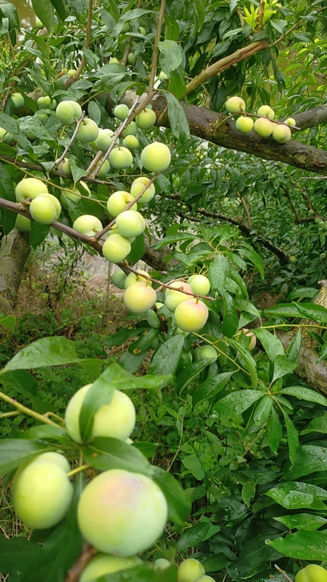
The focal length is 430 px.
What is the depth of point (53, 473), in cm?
24.1
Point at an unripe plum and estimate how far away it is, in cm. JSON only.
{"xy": [121, 513], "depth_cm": 22.2}
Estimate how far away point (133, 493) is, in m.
0.226
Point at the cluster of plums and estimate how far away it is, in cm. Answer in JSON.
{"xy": [260, 121], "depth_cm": 78.7}
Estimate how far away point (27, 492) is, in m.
0.237
